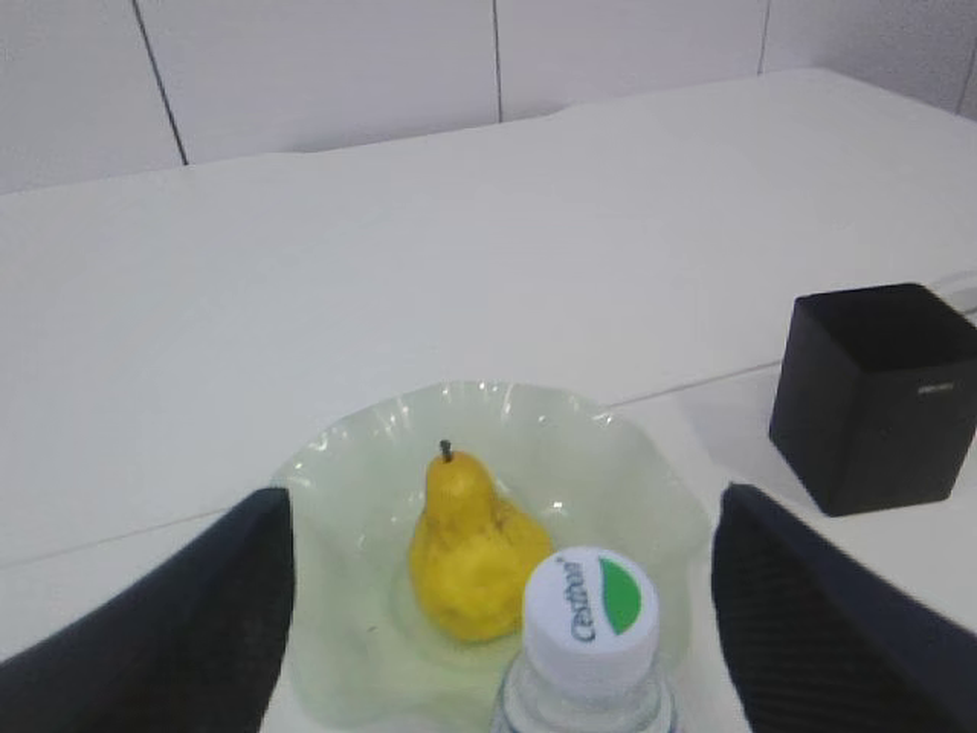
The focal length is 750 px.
The move that takes the tool tip to the bottle at pixel <585, 675>, in its own frame, is 1.9 centimetres right, 5.5 centimetres down and 3.3 centimetres forward.
